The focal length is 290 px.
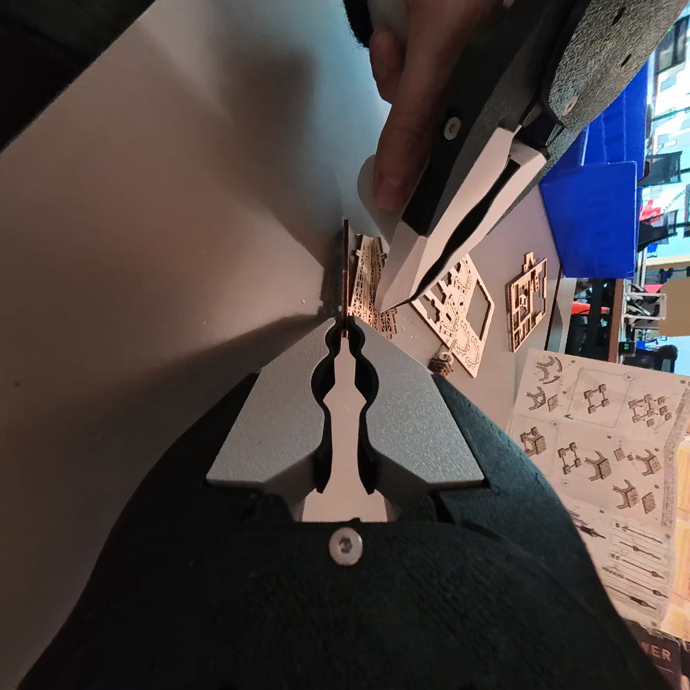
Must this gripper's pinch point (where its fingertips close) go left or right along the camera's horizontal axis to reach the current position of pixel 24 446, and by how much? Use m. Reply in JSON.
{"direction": "left", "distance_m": 0.091}

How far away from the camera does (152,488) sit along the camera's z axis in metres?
0.062

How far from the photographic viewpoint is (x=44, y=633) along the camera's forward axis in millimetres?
87

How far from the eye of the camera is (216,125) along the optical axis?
0.373ft

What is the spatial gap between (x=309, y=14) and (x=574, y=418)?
46.6 cm

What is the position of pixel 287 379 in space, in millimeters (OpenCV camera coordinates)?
(-18, 11, 92)

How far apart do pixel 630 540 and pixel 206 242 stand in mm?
482

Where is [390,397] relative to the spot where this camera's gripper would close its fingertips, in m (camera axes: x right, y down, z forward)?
(0.014, 0.030, -0.067)

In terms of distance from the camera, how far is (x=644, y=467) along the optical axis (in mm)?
331

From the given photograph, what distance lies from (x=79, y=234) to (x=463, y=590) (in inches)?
5.09

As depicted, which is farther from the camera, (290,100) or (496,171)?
(290,100)

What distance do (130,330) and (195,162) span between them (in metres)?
0.066

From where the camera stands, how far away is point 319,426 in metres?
0.076

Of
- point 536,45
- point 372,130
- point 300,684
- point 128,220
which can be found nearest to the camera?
point 300,684

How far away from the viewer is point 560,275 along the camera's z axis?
1.865 feet

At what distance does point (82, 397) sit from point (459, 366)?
10.53 inches

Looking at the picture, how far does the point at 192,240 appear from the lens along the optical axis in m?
0.110

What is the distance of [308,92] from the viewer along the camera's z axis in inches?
5.59

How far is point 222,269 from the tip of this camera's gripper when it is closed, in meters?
0.063

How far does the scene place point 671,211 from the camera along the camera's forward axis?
3.619m

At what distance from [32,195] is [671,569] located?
540 mm

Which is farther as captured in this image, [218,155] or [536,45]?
[218,155]

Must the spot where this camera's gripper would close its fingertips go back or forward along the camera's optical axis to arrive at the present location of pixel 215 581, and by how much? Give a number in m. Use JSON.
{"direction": "back", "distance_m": 0.107}

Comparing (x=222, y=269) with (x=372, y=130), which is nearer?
(x=222, y=269)

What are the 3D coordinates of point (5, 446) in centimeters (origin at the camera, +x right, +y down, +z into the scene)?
(-9.3, 2.8, 8.0)

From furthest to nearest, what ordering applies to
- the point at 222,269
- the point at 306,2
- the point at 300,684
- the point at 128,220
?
the point at 306,2 > the point at 222,269 > the point at 128,220 > the point at 300,684

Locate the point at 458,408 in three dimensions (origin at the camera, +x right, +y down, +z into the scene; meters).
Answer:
(0.032, 0.018, 0.082)
